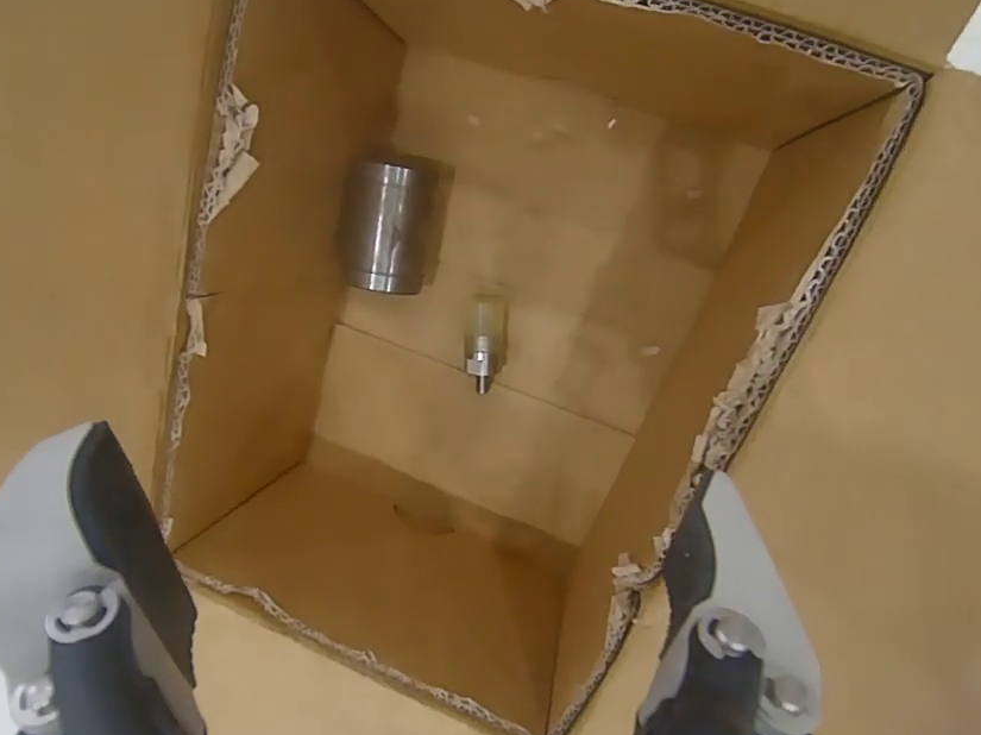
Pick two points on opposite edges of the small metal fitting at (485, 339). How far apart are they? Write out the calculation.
True size ≈ 6.2 cm
Opposite edges: (482, 394), (488, 295)
Size in pixels = √((488 − 482)² + (394 − 295)²) = 99 px
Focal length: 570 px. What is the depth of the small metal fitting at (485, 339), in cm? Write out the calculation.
Depth = focal length × true size ÷ size in pixels = 570 × 6.2 ÷ 99 = 35.7 cm
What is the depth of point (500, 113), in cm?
32.7
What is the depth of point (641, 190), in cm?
32.0
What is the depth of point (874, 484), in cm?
18.4
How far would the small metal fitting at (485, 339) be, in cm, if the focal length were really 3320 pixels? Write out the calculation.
Depth = focal length × true size ÷ size in pixels = 3320 × 6.2 ÷ 99 = 207.9 cm
